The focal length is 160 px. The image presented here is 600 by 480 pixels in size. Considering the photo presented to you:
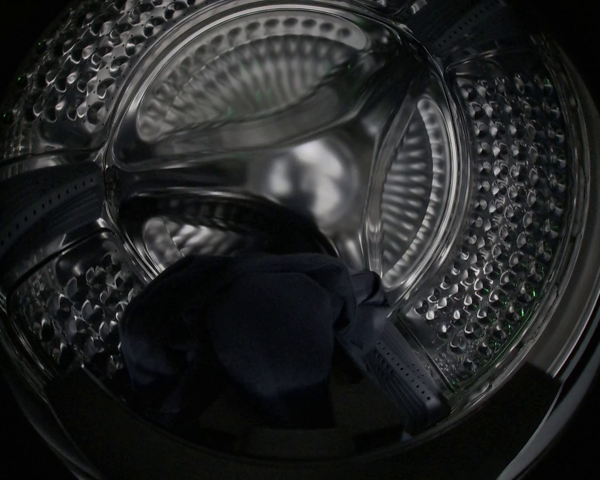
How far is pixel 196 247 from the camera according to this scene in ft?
0.543

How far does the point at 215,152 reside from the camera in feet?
0.395

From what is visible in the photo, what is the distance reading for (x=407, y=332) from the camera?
0.669ft

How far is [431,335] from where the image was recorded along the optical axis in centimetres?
17.8

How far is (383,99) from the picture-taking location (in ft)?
0.363

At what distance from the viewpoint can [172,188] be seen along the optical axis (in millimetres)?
130

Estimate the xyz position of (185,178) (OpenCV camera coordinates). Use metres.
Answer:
(-0.106, -0.058, 0.128)

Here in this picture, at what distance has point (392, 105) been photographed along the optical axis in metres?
0.114

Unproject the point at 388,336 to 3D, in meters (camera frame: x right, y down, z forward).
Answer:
(0.133, 0.143, 0.198)

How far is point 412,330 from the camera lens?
20.3cm

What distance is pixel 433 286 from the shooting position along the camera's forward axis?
8.30 inches

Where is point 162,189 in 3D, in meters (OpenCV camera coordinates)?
(-0.137, -0.050, 0.130)
